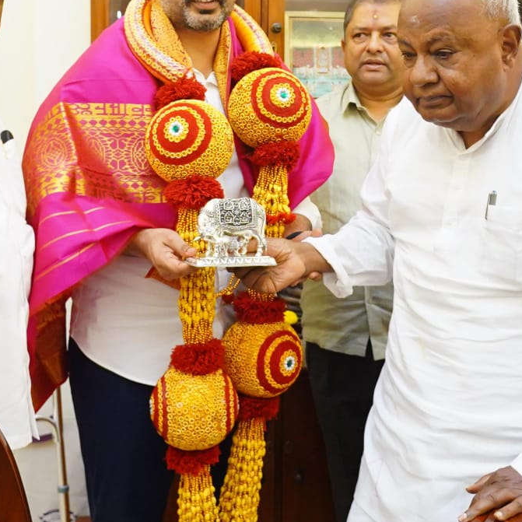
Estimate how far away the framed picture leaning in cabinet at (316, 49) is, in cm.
302.7
